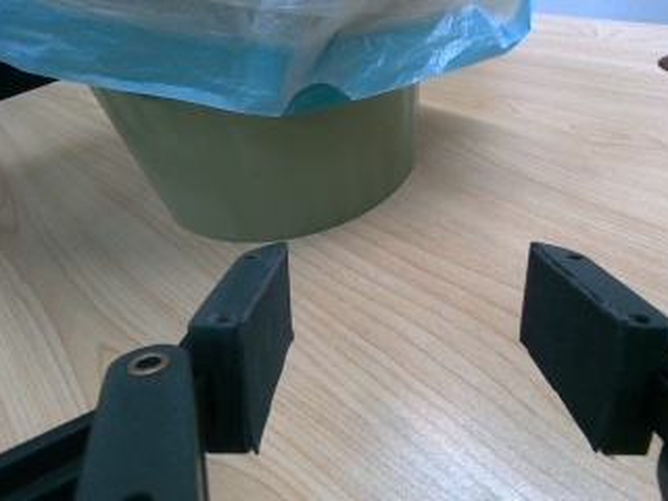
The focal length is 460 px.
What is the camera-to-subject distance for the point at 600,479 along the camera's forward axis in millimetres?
127

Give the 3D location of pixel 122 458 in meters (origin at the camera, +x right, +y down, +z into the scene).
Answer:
(-0.023, 0.023, 0.051)

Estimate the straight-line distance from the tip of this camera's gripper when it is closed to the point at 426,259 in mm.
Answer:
102

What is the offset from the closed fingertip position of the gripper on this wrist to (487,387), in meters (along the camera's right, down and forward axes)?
(0.037, 0.042, 0.045)

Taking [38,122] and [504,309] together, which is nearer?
[504,309]

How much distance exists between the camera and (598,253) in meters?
0.194

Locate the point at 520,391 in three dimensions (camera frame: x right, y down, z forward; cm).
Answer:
(6.5, 4.9, 15.3)

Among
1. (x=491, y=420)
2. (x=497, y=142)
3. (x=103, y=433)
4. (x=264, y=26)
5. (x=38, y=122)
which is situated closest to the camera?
(x=103, y=433)

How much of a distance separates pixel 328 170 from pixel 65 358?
14.2cm

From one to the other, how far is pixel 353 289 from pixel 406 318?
2.9 centimetres

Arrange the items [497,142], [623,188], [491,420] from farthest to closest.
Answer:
1. [497,142]
2. [623,188]
3. [491,420]

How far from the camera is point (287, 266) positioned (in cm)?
10.1

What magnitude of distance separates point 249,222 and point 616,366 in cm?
19.1

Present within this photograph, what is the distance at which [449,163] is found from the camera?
26.9 centimetres

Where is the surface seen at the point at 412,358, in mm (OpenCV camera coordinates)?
(30, 41, 171)

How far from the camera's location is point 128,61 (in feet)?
0.572

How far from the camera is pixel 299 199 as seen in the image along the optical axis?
8.88 inches

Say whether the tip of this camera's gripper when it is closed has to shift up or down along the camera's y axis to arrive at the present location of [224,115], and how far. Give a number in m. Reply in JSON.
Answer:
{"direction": "up", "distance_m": 0.063}

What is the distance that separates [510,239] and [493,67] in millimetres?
221

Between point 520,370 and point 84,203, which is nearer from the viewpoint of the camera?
point 520,370

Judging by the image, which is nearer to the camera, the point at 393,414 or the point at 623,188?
the point at 393,414

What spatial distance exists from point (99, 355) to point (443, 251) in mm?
159

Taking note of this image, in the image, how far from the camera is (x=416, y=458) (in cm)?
14.3

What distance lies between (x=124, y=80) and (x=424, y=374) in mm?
157

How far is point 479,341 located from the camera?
17.1cm

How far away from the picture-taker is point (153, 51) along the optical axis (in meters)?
0.172

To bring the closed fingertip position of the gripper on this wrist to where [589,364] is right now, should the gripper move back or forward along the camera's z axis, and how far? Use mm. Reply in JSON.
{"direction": "back", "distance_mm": 37}
